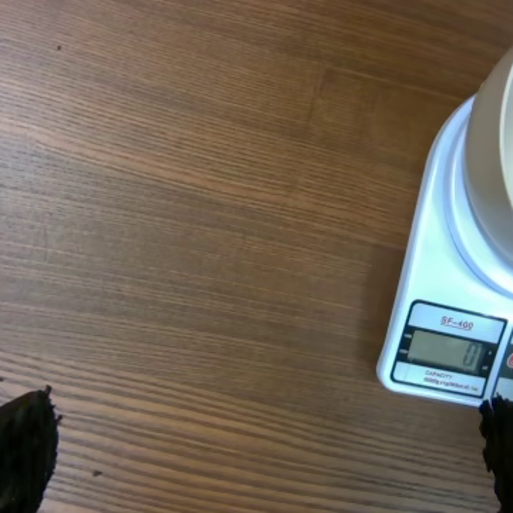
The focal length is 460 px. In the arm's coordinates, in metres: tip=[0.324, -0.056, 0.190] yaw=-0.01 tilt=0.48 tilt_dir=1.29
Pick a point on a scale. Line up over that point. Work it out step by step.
Scale: pixel (498, 334)
Where the gripper would land: (238, 310)
Error right in the image ≈ 0.168 m
Error up in the image ≈ -0.014 m
Image right, in the arm's axes = (cos(yaw), sin(yaw)) = (cos(-0.01), sin(-0.01)) = (1.000, -0.010)
Image up, in the arm's axes = (-sin(yaw), cos(yaw)) = (0.010, 1.000)
Move = error right · image right + error up · image up = 0.168 · (1.000, -0.010) + (-0.014) · (0.010, 1.000) = (0.168, -0.016) m
Goal = tip + move = (0.324, -0.056) + (0.168, -0.016) = (0.492, -0.072) m
Length of the move = √(0.168² + (-0.016)²) = 0.169 m
Lined up to begin with (within 0.02 m)? 0.169 ≥ 0.02, so no
